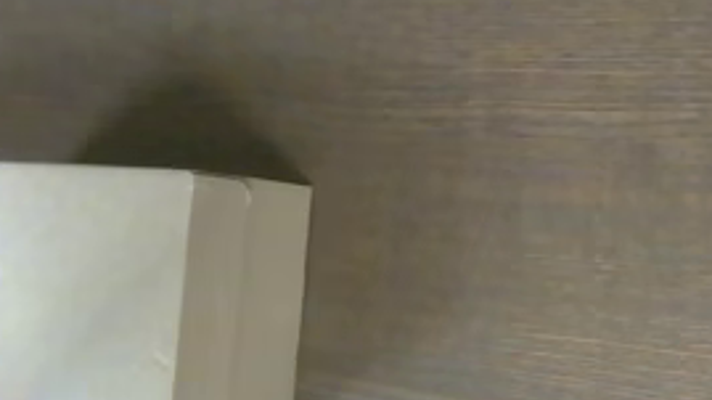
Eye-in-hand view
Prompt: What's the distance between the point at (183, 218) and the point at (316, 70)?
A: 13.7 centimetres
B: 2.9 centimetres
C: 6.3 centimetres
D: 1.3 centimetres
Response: A

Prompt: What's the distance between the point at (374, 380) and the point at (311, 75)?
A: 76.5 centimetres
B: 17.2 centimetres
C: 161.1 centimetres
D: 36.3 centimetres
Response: B

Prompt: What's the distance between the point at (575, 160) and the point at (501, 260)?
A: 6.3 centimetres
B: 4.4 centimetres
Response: A

